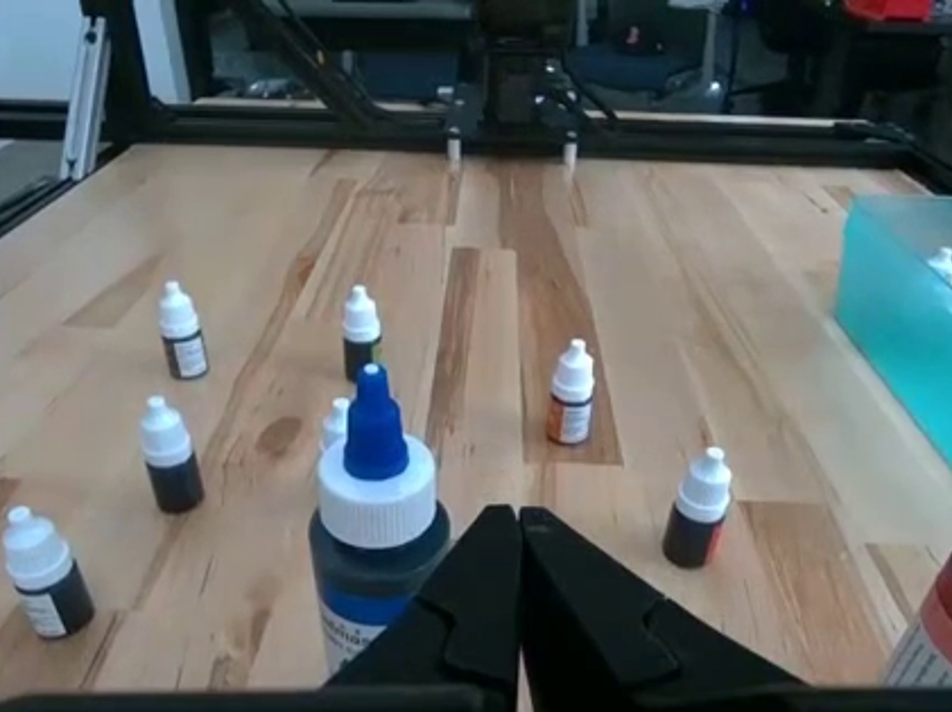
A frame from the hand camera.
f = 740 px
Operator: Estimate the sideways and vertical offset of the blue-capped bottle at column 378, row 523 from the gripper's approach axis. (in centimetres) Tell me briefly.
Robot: Move 2.7 centimetres to the left and 2.6 centimetres down.
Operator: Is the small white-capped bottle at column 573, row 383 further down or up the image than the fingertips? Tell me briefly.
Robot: In the image, the small white-capped bottle at column 573, row 383 appears further up.
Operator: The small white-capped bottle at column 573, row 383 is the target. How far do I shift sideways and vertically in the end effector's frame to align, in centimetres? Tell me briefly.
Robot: Move 4.0 centimetres to the right and 4.4 centimetres down.
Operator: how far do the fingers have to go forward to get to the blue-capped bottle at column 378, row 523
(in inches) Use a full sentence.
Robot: The forward offset of the blue-capped bottle at column 378, row 523 from the gripper's fingertips along the gripper's pointing direction is 2.0 inches.
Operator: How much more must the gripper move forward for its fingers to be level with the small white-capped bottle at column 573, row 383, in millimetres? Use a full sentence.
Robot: The remaining forward travel before the fingers are even with the small white-capped bottle at column 573, row 383 is 205 millimetres.
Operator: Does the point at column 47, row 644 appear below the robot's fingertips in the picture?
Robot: Yes.
